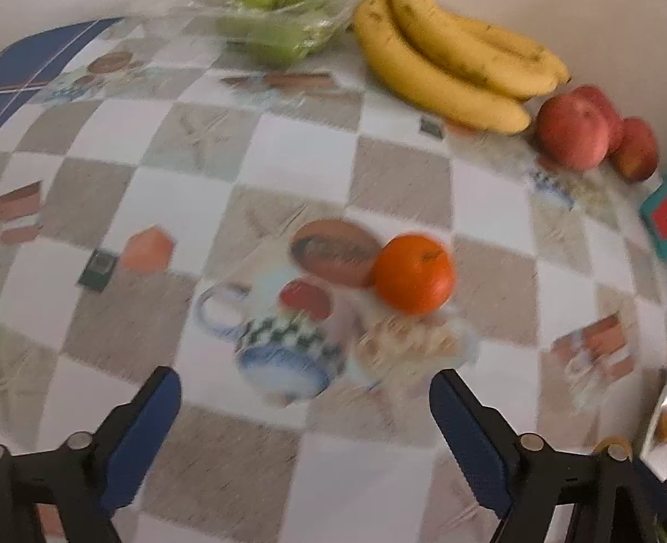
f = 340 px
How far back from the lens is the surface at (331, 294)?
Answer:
17.4 centimetres
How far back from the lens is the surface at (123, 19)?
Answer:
27.8 centimetres
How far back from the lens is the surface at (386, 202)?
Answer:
20.0 centimetres
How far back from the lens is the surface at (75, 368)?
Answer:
13.3 centimetres
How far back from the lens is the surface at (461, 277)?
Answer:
18.9 centimetres
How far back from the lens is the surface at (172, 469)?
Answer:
12.4 centimetres
